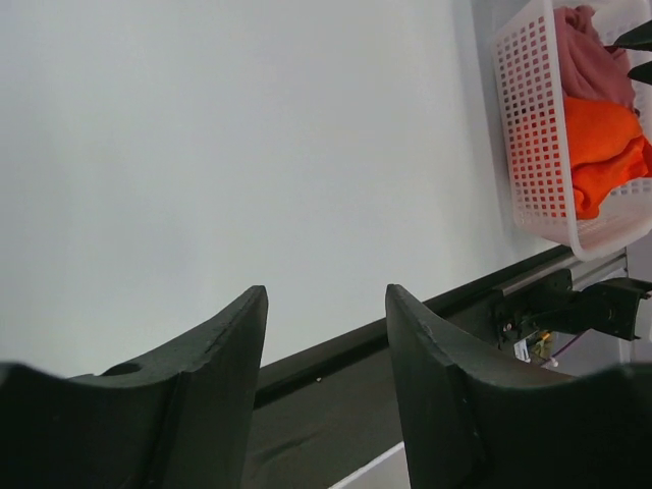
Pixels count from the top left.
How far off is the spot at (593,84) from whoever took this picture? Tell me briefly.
Approximately 48.8cm.

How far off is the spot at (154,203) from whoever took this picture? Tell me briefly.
Approximately 33.0cm.

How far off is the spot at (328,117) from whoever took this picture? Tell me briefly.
Approximately 41.4cm.

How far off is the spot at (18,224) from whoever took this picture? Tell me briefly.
Approximately 28.3cm.

